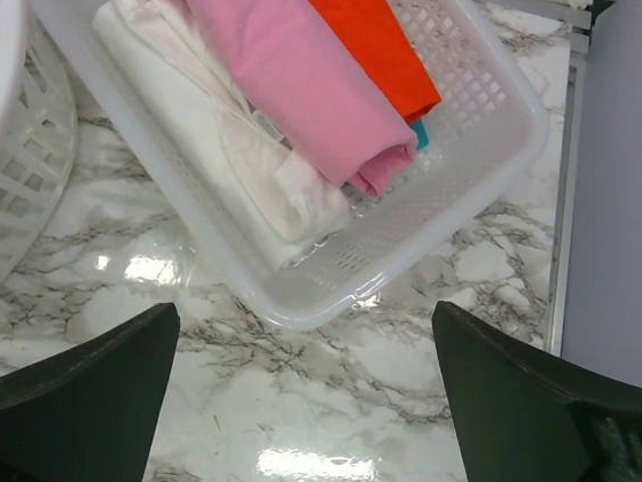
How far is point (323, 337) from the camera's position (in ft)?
1.309

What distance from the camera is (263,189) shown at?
336 mm

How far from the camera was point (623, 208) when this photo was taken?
42.1 centimetres

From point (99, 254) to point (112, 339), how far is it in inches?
12.02

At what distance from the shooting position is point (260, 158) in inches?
13.58

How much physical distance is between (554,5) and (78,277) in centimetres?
55.2

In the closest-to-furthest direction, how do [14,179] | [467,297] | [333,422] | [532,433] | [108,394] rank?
[532,433]
[108,394]
[14,179]
[333,422]
[467,297]

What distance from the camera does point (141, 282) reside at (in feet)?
1.259

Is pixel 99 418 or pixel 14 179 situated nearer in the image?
pixel 99 418

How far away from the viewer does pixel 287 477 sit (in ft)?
1.239

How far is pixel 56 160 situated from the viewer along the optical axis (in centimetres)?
34.8

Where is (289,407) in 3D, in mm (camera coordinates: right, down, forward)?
(-27, 145, 386)

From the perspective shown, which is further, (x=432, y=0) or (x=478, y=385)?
(x=432, y=0)

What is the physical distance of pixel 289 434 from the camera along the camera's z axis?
1.257 feet

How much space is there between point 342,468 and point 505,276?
233 mm

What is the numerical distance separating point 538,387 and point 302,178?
25.9 centimetres

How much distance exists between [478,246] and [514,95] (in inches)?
5.69

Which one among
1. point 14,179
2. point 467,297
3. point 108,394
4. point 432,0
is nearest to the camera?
point 108,394

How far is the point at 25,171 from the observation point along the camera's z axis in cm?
30.2

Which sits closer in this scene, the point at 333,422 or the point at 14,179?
the point at 14,179

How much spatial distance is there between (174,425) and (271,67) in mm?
295

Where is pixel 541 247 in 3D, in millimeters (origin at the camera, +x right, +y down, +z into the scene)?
(217, 6, 441)

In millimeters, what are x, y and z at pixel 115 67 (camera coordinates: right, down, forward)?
(-159, -134, 349)
